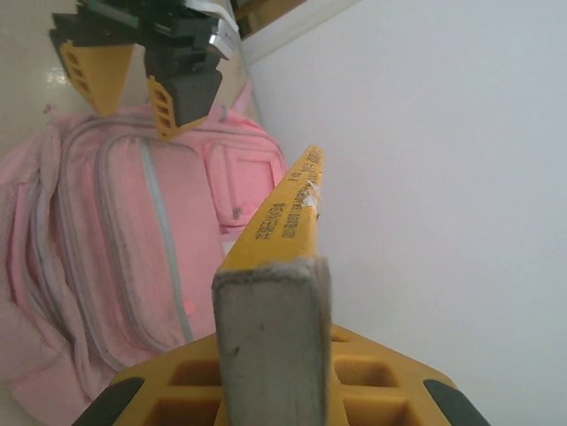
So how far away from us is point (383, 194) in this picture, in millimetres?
661 mm
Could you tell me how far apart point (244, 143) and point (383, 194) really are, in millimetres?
315 mm
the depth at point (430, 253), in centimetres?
62.5 cm
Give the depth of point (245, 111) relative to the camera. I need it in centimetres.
68.0 cm
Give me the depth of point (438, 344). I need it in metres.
0.630 m
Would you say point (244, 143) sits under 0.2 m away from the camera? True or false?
False
